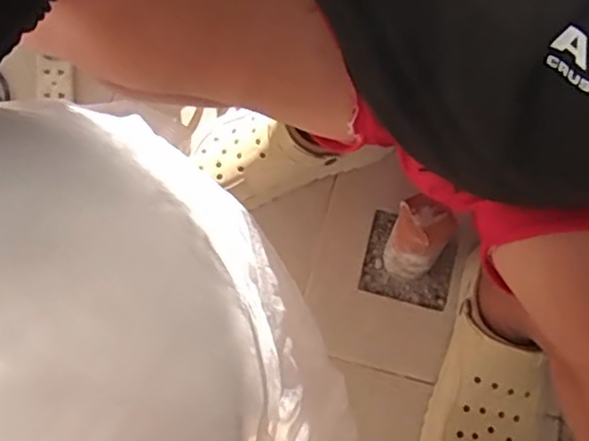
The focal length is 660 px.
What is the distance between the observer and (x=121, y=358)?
28.3cm

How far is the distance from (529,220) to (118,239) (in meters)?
0.309

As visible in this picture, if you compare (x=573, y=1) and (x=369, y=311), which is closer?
(x=573, y=1)

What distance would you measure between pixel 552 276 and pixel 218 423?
27.8 centimetres

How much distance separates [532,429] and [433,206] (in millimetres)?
245

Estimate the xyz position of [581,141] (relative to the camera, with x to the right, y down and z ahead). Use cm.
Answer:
(14.1, -3.9, 32.5)

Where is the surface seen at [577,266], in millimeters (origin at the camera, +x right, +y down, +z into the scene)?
(191, 31, 445)

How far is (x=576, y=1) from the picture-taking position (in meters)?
0.229

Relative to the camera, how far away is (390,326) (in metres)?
0.747

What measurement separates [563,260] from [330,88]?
0.692 feet

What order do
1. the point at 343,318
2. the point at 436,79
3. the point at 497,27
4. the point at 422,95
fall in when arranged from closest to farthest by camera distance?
the point at 497,27 → the point at 436,79 → the point at 422,95 → the point at 343,318

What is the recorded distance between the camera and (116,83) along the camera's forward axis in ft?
1.611

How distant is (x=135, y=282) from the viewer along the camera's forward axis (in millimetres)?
296

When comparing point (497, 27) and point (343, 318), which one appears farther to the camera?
point (343, 318)

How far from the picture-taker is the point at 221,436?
28.9cm

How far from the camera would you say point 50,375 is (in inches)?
11.14

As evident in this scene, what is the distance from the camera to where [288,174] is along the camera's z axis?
2.480 feet

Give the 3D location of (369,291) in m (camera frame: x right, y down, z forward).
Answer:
(0.086, 0.082, 0.760)

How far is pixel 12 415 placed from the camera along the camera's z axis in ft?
0.910

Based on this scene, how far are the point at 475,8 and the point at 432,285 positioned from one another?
1.773ft

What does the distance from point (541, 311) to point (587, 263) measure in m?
0.046

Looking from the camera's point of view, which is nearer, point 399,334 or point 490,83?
point 490,83

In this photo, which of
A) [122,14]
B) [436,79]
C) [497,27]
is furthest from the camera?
[122,14]
